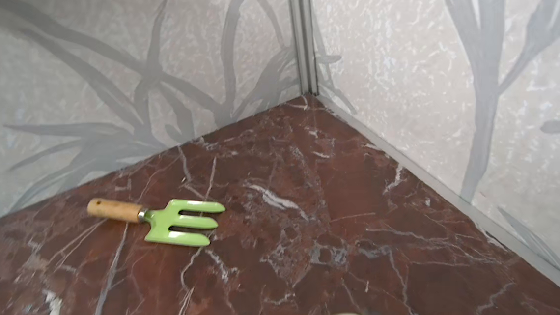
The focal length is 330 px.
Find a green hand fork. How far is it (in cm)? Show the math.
Position in the image: (127, 212)
Edge pixels: (91, 215), (217, 225)
Size in the image = √((217 - 91)² + (225 - 215)²) = 126 px
Real size ≈ 18.4 cm
Distance = focal length × real size / size in the image = 330 × 18.4 / 126 = 48.2 cm
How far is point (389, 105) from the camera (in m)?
0.533
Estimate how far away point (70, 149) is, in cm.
56.1
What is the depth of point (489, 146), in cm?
39.6
